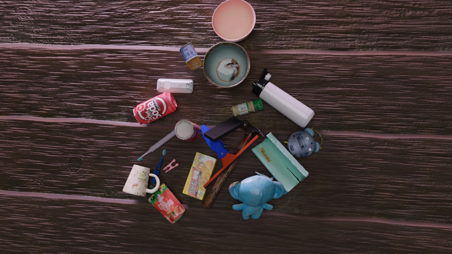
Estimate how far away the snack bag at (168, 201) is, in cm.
113.8
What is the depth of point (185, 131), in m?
1.07
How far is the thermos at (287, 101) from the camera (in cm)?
111.0
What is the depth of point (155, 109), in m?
1.11
